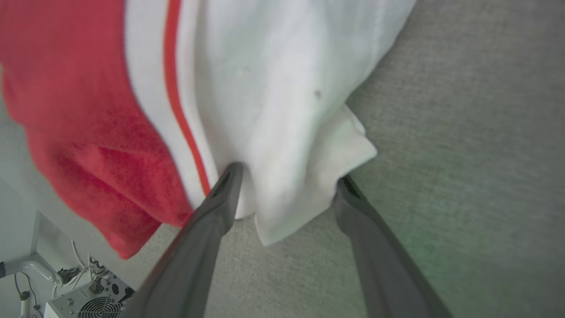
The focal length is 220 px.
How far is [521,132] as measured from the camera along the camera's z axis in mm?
75

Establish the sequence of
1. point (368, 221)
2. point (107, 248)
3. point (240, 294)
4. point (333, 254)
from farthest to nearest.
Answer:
point (107, 248) > point (240, 294) > point (333, 254) > point (368, 221)

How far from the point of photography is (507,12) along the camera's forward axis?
7.6 cm

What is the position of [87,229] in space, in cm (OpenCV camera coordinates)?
(-16.6, 6.2, 17.7)

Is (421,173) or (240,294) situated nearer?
(421,173)

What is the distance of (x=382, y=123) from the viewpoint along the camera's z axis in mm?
90

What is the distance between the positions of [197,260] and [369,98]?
0.09m

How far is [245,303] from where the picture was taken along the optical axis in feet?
0.41

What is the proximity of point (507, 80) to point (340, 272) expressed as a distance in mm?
105

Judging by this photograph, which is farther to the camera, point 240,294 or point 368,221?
point 240,294

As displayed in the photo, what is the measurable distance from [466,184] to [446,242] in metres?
0.03

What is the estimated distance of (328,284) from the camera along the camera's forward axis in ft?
0.34

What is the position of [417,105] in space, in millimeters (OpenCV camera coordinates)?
(56, -21, 86)

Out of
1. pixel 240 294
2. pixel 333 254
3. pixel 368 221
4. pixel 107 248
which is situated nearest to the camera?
pixel 368 221

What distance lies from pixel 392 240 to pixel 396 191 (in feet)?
0.09

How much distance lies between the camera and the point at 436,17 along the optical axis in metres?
0.08

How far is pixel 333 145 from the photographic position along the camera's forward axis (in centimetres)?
9.3

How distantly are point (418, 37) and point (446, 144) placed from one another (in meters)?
0.04

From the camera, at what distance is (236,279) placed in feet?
0.41

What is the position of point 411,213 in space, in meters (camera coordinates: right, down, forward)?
(0.055, 0.024, 0.089)

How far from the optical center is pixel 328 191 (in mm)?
93

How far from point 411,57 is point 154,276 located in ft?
0.38

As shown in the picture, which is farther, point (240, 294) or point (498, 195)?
point (240, 294)
